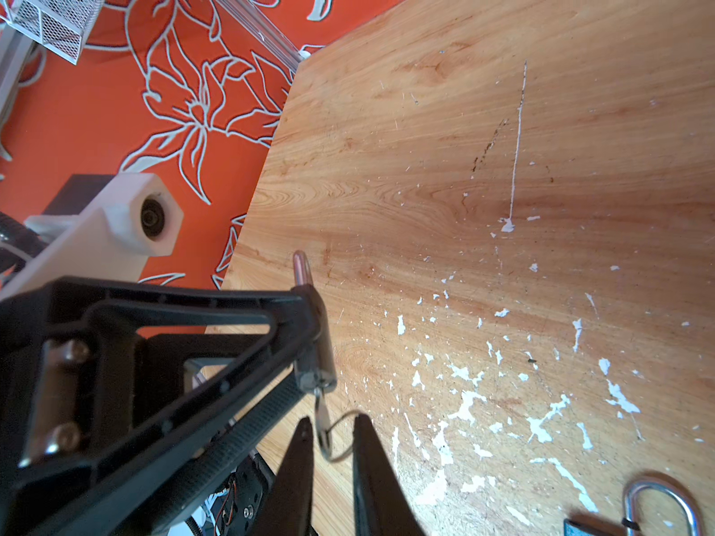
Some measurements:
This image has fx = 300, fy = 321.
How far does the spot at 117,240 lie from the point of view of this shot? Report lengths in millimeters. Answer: Estimated at 128 millimeters.
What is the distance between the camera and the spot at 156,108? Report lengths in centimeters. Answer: The camera is 56.8 centimeters from the spot at 156,108.
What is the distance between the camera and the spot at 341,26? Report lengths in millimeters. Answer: 617 millimeters.
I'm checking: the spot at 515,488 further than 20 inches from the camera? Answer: Nope.
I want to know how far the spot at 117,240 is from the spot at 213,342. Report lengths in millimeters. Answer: 63 millimeters or so.
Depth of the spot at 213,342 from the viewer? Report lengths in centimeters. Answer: The camera is 12.5 centimeters from the spot at 213,342.
